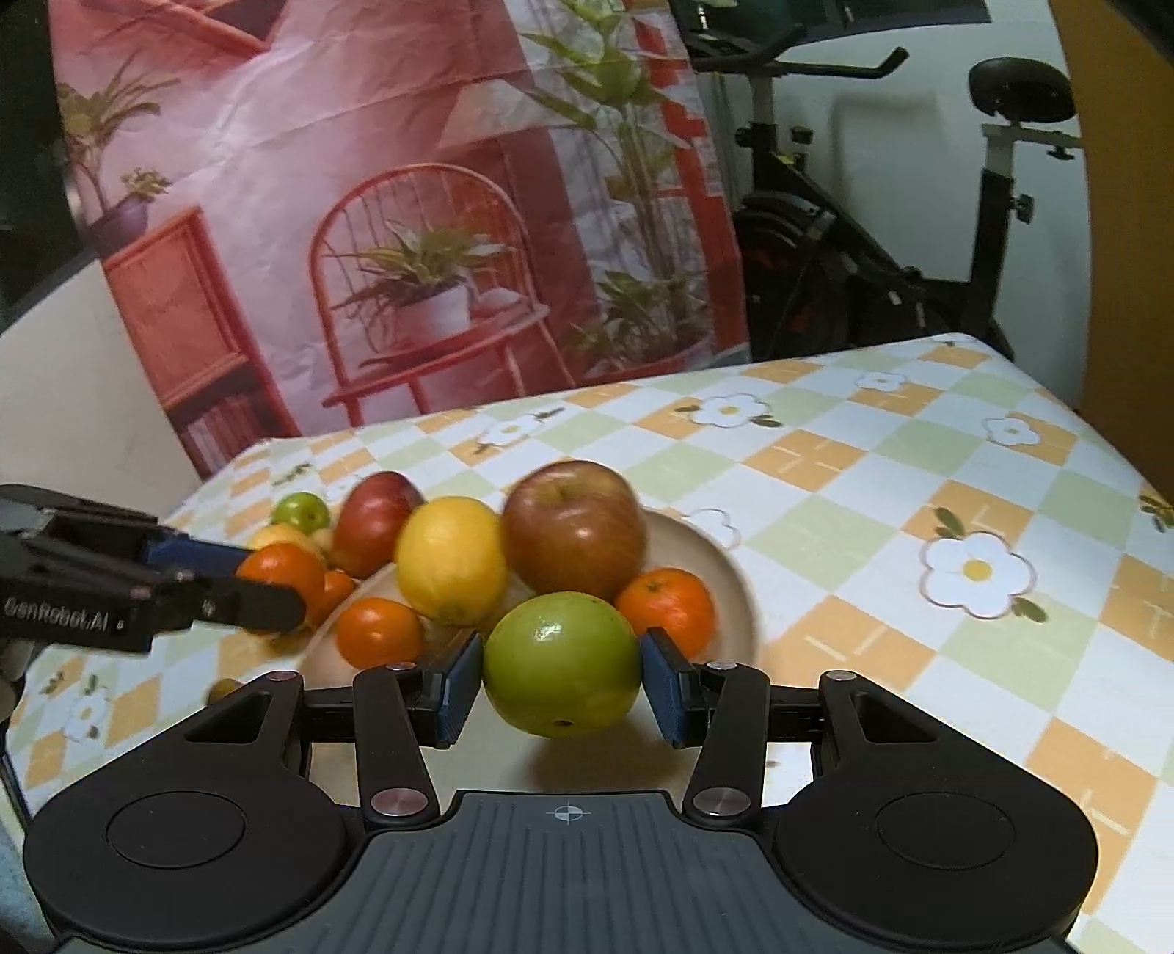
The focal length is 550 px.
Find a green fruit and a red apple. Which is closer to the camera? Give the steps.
Green fruit: at (560, 671), depth ≈ 12.5 cm
Red apple: at (572, 521), depth ≈ 21.0 cm
Compare the depths: 12.5 < 21.0
Closer to the camera: green fruit
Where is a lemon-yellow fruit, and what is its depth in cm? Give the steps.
Location: (450, 561)
Edges: (397, 568), (503, 556)
Size in the image = √((503 - 397)² + (568 - 556)²) = 107 px
Physical size ≈ 4.8 cm
Distance from the camera = focal length × physical size / size in the image = 550 × 4.8 / 107 = 24.7 cm
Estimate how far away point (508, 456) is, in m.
0.411
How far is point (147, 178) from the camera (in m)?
0.586
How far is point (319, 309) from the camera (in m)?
0.834
